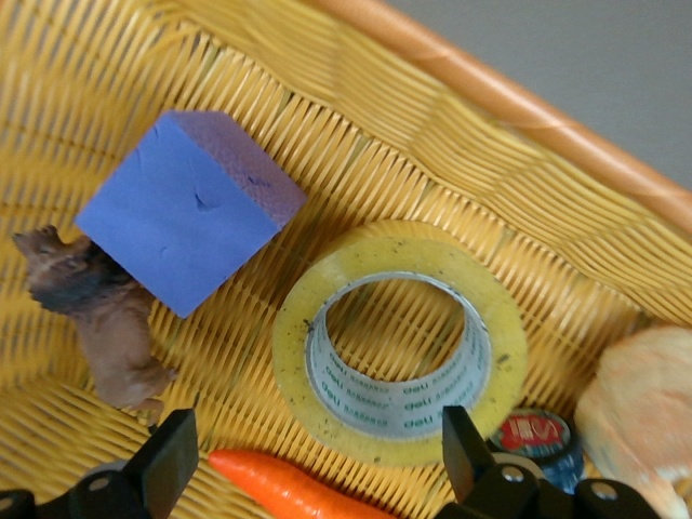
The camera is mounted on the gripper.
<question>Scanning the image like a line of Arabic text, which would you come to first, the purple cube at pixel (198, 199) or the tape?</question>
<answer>the tape</answer>
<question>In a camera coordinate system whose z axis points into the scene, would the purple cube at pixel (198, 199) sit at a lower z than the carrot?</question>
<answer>yes</answer>
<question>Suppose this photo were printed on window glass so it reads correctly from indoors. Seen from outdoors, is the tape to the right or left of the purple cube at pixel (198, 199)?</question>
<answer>left</answer>
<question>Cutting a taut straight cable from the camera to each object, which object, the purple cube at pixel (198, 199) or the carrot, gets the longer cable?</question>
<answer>the carrot</answer>
